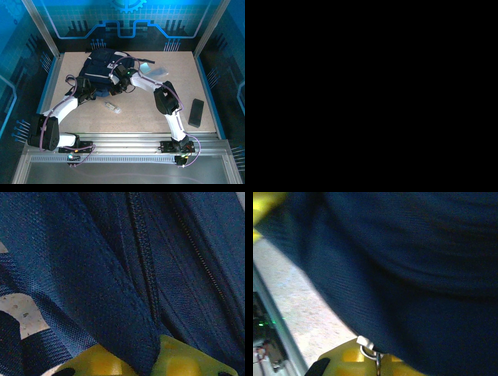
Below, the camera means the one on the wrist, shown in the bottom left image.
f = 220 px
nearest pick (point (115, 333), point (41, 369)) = point (115, 333)
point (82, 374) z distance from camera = 6.4 centimeters
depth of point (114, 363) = 7.4 centimeters
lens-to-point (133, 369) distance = 6.7 centimeters
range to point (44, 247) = 7.4 centimeters
